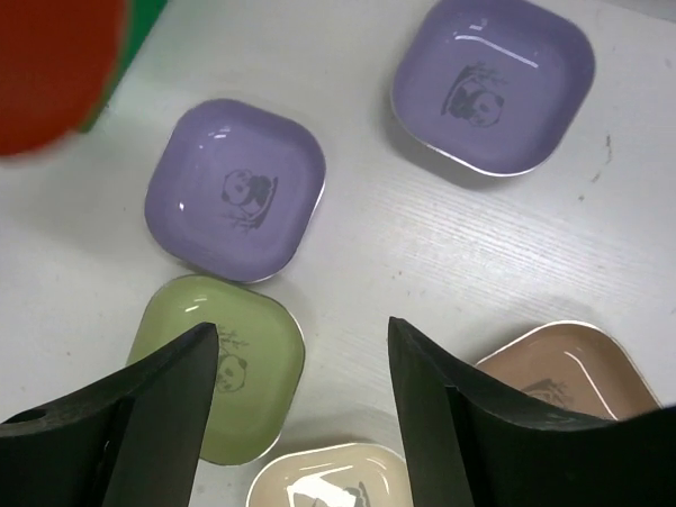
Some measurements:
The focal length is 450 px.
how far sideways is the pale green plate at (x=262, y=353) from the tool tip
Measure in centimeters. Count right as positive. -4.3
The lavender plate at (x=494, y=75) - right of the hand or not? yes
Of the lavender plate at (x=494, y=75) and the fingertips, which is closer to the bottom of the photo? the fingertips
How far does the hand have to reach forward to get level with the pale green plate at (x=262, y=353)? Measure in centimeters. 11.7
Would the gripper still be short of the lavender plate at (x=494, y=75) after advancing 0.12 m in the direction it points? yes
